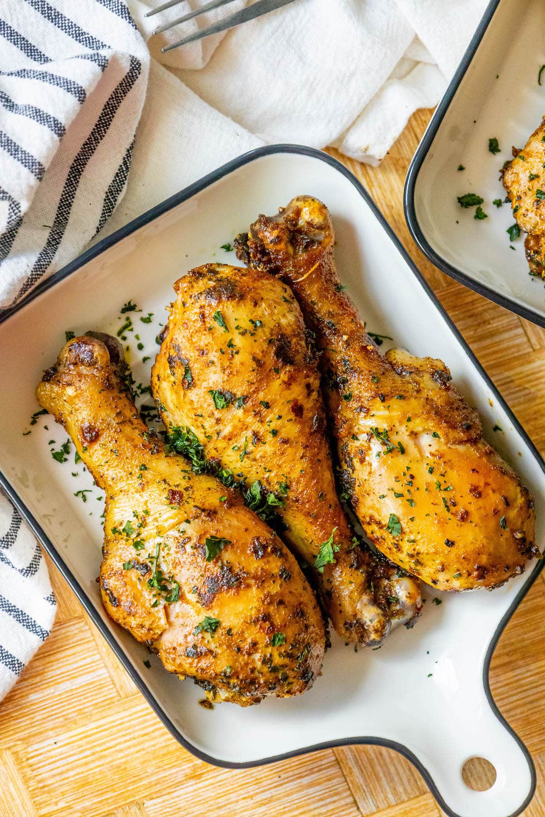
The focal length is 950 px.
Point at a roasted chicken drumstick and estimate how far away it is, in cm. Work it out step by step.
Location: (400, 428)
Edge pixels: (273, 216), (495, 585)
Size in pixels = √((495 − 273)² + (585 − 216)²) = 431 px
Real size ≈ 13.0 cm
Distance from the camera = focal length × real size / size in pixels = 950 × 13.0 / 431 = 28.7 cm
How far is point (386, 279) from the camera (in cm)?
31.8
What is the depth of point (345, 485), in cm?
29.6
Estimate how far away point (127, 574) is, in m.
0.28
